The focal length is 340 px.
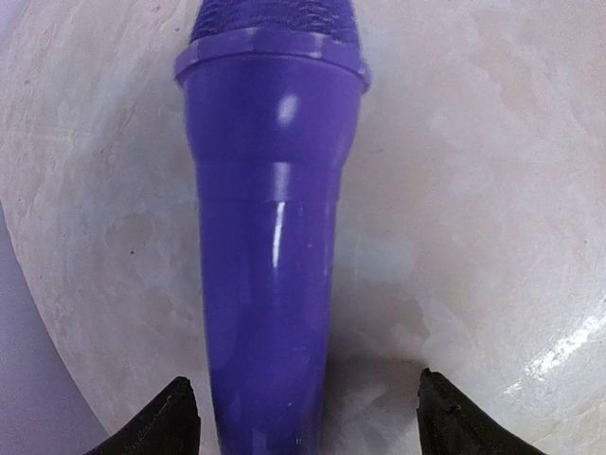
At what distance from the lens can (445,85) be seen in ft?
0.291

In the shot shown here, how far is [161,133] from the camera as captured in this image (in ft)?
0.410

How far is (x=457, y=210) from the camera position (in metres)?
0.091

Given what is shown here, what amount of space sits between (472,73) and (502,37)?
0.058 feet

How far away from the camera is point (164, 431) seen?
0.070 metres

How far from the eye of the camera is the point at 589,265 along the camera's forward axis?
76 mm

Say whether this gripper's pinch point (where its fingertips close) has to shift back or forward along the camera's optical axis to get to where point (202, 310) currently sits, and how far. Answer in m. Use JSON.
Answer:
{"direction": "forward", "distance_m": 0.029}

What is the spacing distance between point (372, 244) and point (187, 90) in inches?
2.65

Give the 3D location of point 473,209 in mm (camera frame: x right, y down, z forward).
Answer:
(49, -5, 89)

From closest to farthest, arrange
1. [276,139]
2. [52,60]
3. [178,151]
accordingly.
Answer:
[276,139] < [178,151] < [52,60]

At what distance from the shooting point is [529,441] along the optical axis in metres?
0.083

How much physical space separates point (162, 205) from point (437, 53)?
0.115 m

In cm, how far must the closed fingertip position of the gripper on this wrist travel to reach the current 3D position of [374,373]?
2.3

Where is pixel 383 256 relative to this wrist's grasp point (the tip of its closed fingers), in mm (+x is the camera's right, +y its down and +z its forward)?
(23, -42, 5)

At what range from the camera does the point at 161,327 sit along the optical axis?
0.131m

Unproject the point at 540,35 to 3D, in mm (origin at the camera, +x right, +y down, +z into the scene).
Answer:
(76, -62, 76)

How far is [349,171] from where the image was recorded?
0.101 m

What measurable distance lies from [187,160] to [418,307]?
97mm

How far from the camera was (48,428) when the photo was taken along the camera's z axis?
157 millimetres

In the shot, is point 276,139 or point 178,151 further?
point 178,151

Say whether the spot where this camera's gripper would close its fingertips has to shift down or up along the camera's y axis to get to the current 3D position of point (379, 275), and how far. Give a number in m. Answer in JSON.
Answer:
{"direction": "up", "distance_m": 0.036}

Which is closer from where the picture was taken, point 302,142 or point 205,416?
point 302,142

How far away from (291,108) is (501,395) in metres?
0.107

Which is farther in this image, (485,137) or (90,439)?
(90,439)

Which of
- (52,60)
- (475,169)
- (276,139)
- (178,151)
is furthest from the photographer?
(52,60)

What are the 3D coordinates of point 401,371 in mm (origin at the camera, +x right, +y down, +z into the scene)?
(31, 46, 99)

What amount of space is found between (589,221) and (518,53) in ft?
0.184
